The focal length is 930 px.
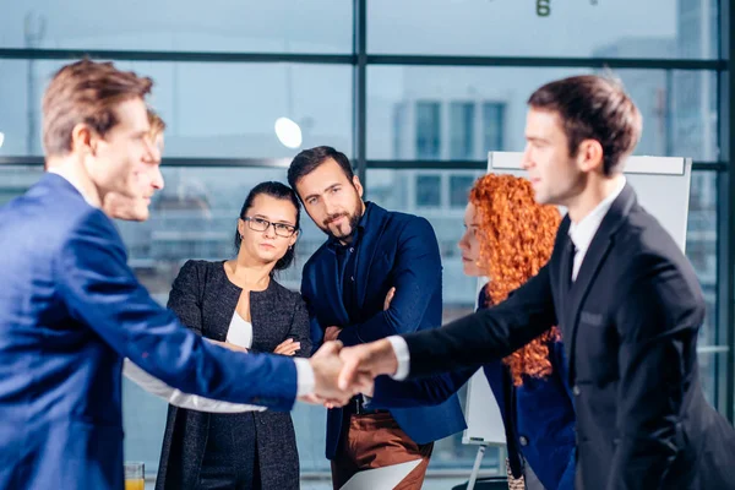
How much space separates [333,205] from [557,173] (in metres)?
1.48

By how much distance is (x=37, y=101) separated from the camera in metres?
6.11

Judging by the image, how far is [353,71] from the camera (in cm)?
604

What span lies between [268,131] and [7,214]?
458 cm

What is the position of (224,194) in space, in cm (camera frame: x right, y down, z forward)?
(-95, -34, 618)

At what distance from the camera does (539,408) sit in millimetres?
2322

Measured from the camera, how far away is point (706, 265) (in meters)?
6.43

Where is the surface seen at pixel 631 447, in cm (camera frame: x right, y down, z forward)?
(47, 36, 165)

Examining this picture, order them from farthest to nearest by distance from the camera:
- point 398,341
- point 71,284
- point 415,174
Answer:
1. point 415,174
2. point 398,341
3. point 71,284

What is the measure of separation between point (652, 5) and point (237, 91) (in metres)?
3.10

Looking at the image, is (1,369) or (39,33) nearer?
(1,369)

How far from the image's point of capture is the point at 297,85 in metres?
6.18

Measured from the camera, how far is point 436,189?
638 centimetres

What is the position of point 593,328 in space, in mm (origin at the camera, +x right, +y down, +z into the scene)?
(419, 155, 1724)

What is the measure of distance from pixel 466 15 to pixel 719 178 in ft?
6.74

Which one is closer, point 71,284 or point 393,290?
point 71,284

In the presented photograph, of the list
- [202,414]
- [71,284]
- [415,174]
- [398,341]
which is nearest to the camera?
[71,284]

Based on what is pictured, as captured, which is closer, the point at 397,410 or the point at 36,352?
the point at 36,352

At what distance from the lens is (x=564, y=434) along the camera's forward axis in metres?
2.29

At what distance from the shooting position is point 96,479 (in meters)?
1.71

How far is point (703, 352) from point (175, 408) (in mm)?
4362

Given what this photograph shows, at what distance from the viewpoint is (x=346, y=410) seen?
3.10m

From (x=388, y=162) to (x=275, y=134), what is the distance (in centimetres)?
85
